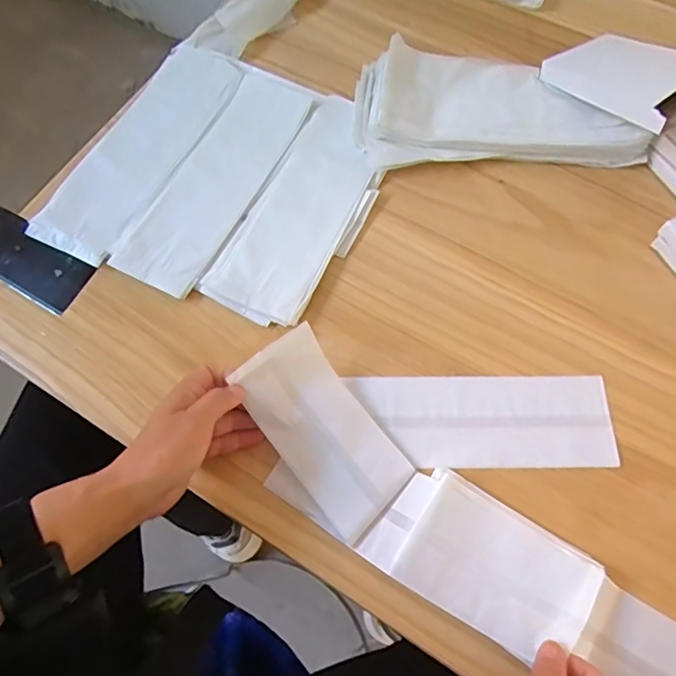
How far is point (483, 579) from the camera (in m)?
0.358
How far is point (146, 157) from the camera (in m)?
0.515
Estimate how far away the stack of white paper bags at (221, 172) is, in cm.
50.6
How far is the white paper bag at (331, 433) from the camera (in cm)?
39.9
